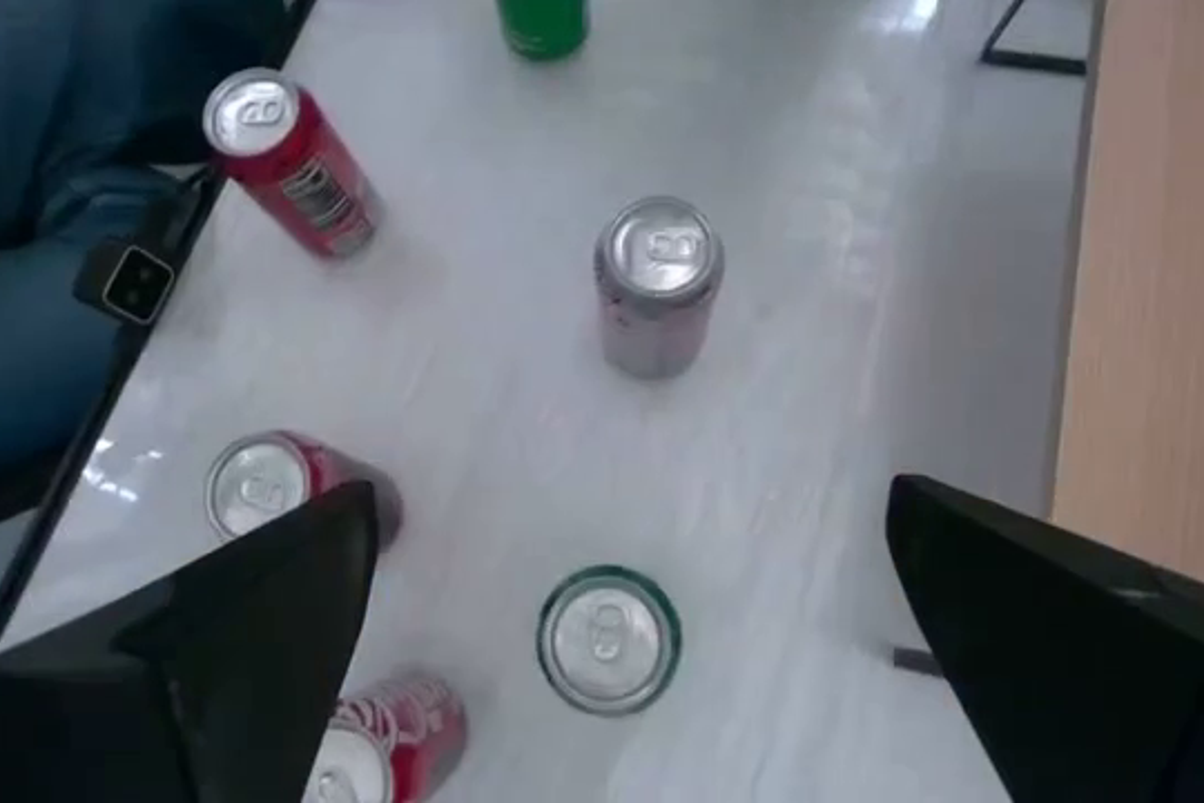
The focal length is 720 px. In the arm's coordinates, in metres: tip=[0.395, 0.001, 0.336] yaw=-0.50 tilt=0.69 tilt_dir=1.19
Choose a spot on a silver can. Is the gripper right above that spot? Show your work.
Silver can: pixel (661, 259)
Where the gripper would land: (637, 605)
Offset right in the image ≈ 0.016 m
Offset up in the image ≈ 0.161 m
Image right, in the arm's axes = (cos(yaw), sin(yaw)) = (cos(-0.50), sin(-0.50)) = (0.878, -0.479)
Image up, in the arm's axes = (-sin(yaw), cos(yaw)) = (0.479, 0.878)
Move = offset right × image right + offset up × image up = 0.016 × (0.878, -0.479) + 0.161 × (0.479, 0.878) = (0.091, 0.134) m
New position = tip + move = (0.395, 0.001) + (0.091, 0.134) = (0.486, 0.135) m
Distance to move = √(0.091² + 0.134²) = 0.162 m
Lined up (within 0.02 m)? 0.162 ≥ 0.02, so no
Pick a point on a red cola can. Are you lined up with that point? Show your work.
Red cola can: pixel (393, 746)
Where the gripper would land: (637, 605)
Offset right in the image ≈ -0.107 m
Offset up in the image ≈ -0.060 m
Image right, in the arm's axes = (cos(yaw), sin(yaw)) = (cos(-0.50), sin(-0.50)) = (0.878, -0.479)
Image up, in the arm's axes = (-sin(yaw), cos(yaw)) = (0.479, 0.878)
Move = offset right × image right + offset up × image up = -0.107 × (0.878, -0.479) + (-0.060) × (0.479, 0.878) = (-0.123, -0.001) m
New position = tip + move = (0.395, 0.001) + (-0.123, -0.001) = (0.272, 0.000) m
Distance to move = √((-0.123)² + (-0.001)²) = 0.123 m
Lined up (within 0.02 m)? 0.123 ≥ 0.02, so no
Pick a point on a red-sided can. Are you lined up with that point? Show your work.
Red-sided can: pixel (288, 159)
Where the gripper would land: (637, 605)
Offset right in the image ≈ -0.187 m
Offset up in the image ≈ 0.238 m
Image right, in the arm's axes = (cos(yaw), sin(yaw)) = (cos(-0.50), sin(-0.50)) = (0.878, -0.479)
Image up, in the arm's axes = (-sin(yaw), cos(yaw)) = (0.479, 0.878)
Move = offset right × image right + offset up × image up = -0.187 × (0.878, -0.479) + 0.238 × (0.479, 0.878) = (-0.050, 0.299) m
New position = tip + move = (0.395, 0.001) + (-0.050, 0.299) = (0.345, 0.300) m
Distance to move = √((-0.050)² + 0.299²) = 0.303 m
Lined up (within 0.02 m)? 0.303 ≥ 0.02, so no
